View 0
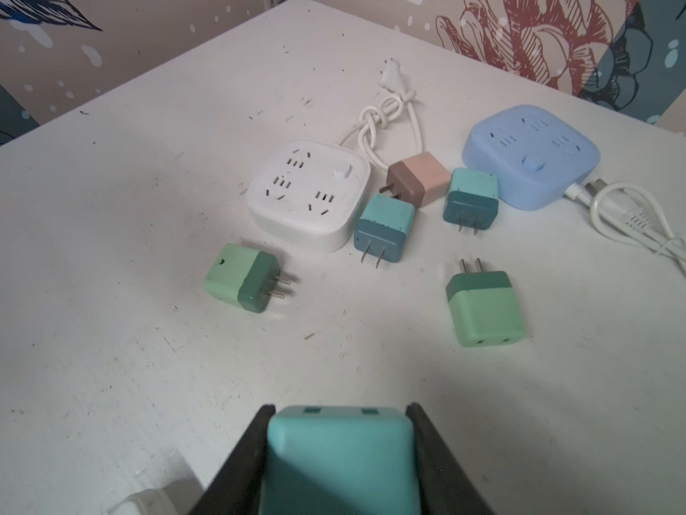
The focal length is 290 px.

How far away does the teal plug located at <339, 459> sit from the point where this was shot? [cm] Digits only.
7.3
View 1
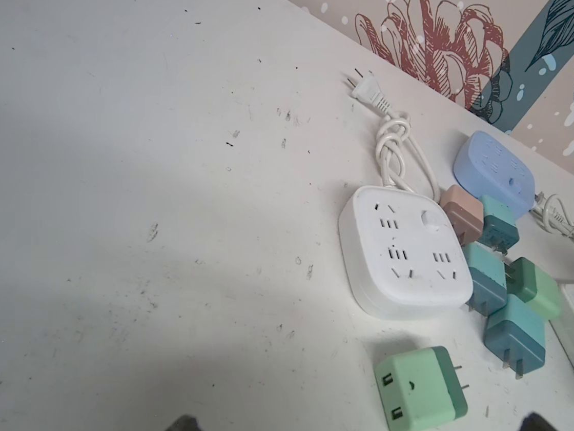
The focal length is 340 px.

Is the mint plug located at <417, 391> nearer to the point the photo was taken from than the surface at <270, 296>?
Yes.
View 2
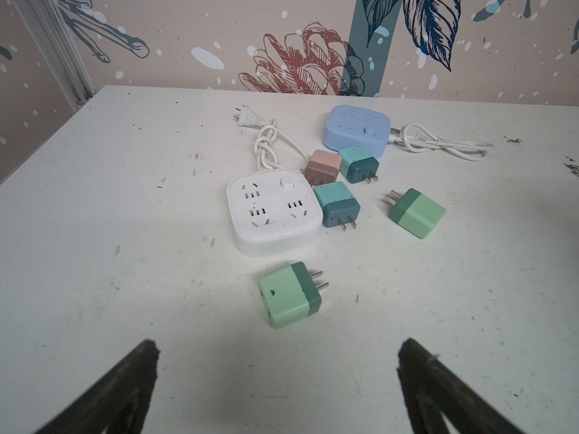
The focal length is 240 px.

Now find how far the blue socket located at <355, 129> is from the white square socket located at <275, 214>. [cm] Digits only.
20.7
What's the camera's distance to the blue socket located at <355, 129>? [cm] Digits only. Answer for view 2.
37.7
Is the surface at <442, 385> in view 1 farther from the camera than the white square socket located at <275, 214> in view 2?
No.
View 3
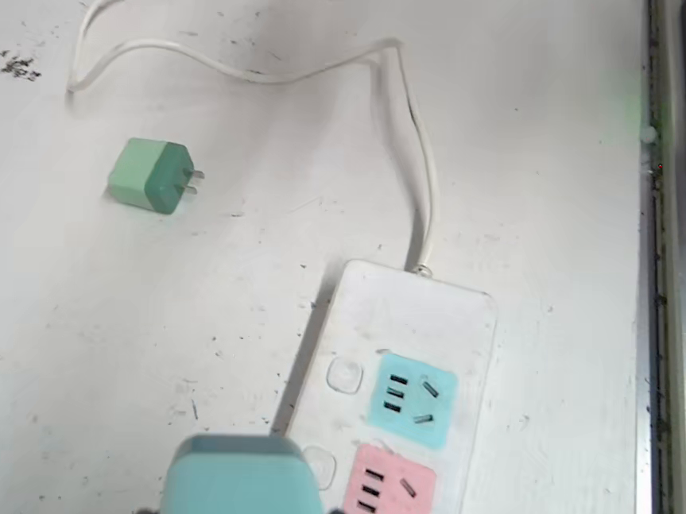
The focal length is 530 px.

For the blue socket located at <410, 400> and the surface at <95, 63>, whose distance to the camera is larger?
surface at <95, 63>
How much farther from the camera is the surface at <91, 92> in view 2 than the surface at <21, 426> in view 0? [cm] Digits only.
29.9
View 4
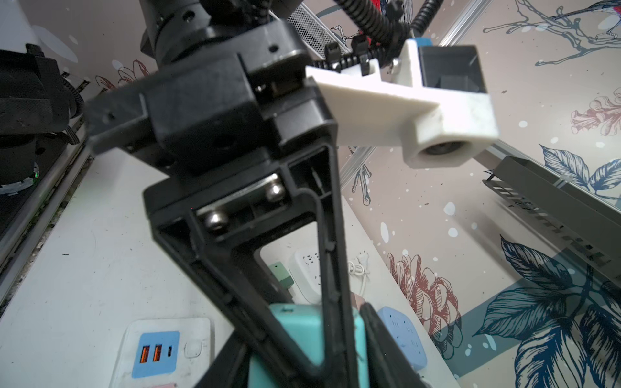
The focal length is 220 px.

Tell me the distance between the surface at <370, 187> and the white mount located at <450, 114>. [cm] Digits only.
75.3
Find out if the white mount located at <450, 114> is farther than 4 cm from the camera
Yes.
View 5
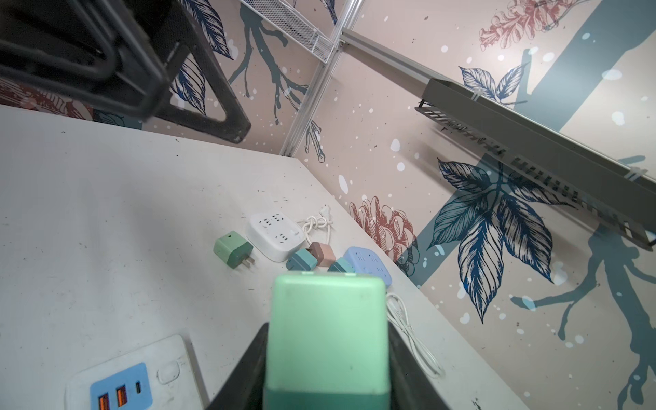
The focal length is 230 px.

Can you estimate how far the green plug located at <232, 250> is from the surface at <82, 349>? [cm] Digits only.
17.0
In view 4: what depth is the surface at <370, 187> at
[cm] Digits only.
82.2
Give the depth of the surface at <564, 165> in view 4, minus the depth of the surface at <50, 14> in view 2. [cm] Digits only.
6.8
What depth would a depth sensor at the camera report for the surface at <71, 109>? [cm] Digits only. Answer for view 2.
48.4
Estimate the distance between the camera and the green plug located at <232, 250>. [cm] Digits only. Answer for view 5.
34.8
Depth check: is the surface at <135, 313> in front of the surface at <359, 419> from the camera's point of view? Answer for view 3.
No.
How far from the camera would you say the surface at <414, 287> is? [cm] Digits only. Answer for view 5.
59.4
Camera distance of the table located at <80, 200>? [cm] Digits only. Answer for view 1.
22.5
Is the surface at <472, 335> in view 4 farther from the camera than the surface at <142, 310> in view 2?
Yes.
